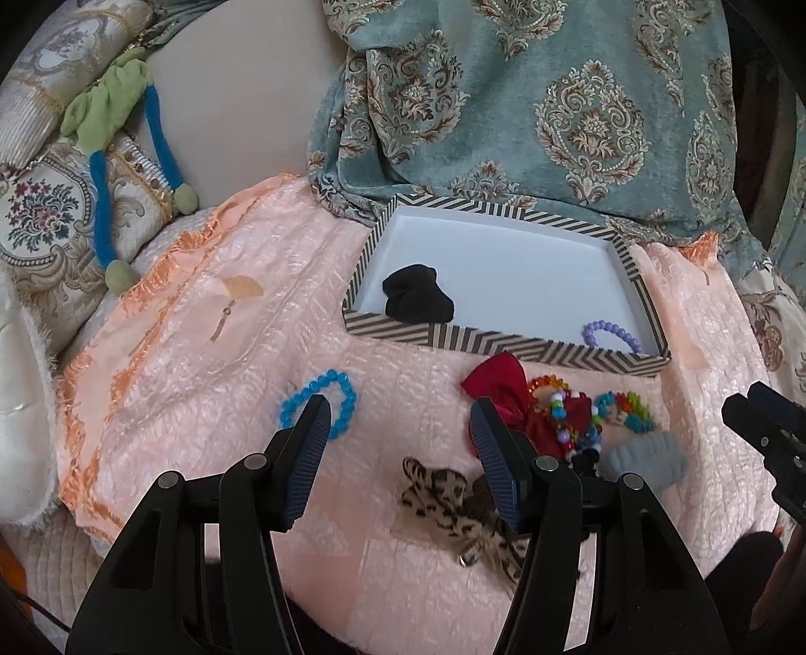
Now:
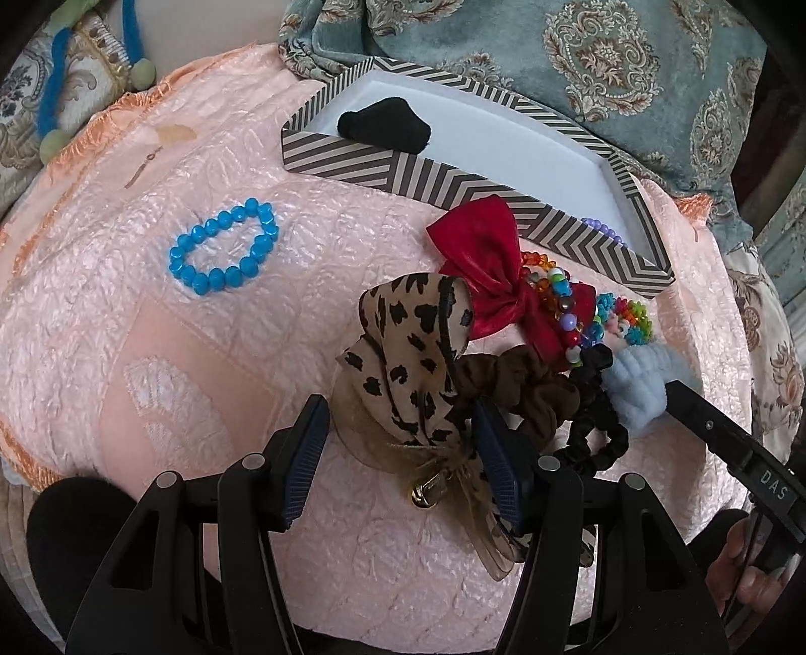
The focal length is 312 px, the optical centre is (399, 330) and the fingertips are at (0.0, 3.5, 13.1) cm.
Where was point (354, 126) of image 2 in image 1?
[398, 310]
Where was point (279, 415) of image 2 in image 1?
[376, 520]
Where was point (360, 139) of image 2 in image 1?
[403, 320]
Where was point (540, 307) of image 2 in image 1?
[545, 426]
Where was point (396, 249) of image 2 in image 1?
[441, 398]
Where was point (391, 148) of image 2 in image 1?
[427, 321]
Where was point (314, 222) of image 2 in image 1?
[380, 384]
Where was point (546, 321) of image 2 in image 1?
[549, 435]
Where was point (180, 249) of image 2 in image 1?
[286, 412]
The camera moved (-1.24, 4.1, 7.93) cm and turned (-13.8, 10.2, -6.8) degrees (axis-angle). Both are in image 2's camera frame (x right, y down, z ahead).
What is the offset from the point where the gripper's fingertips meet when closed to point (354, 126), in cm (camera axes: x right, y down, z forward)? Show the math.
Same point in image 1: (398, 310)
Lens distortion: too large to triangulate
Estimated depth ≈ 14.1 cm
Right of the camera ≈ -2.4 cm
Down from the camera ≈ -11.0 cm
Offset = (right, down, depth) - fingertips = (-2.4, -11.0, 14.1) - (0.0, 3.5, 13.1) = (-2.4, -14.5, 1.0) cm
Between the fingers? no
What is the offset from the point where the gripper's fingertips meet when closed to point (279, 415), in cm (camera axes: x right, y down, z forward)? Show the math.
Same point in image 1: (376, 520)
Lens distortion: large, but it has little effect on this depth
Without the rotation = (376, 520) rotated by (13.8, -10.2, 6.8) degrees = (307, 426)
Disparity in x = 307 - 279 = 28 px
Pixels from centre = 307 - 399 = -92 px
Depth = (focal length · move right - pixels from centre · move ahead) / disparity = (312 · (-1.24) - (-92) · 7.93) / 28 = (-386.88 - (-729.56)) / 28 = 342.68 / 28 = 12.2 cm
Right of the camera ≈ -5.1 cm
Down from the camera ≈ 3.6 cm
Offset = (right, down, depth) - fingertips = (-5.1, 3.6, 12.2) - (0.0, 3.5, 13.1) = (-5.1, 0.1, -0.9) cm
Between the fingers? no
